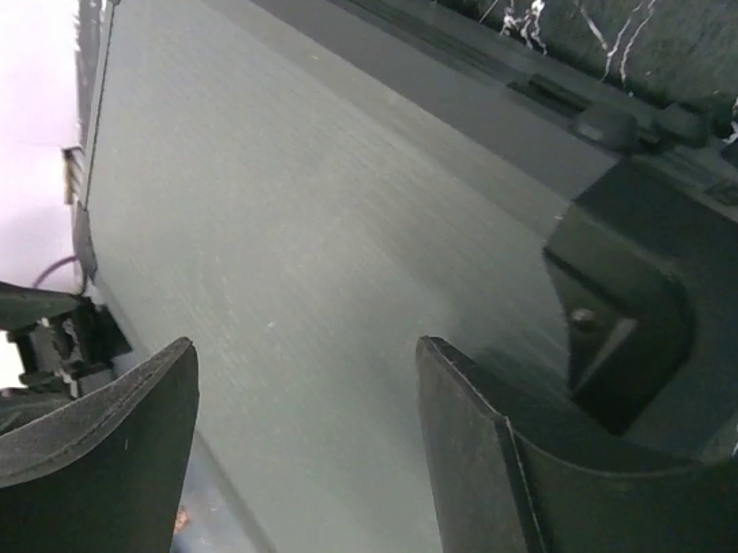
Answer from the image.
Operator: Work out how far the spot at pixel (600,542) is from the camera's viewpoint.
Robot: 5.8 centimetres.
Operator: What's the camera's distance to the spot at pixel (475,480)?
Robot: 9.6 centimetres.
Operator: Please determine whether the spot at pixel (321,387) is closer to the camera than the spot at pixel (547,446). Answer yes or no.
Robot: No.
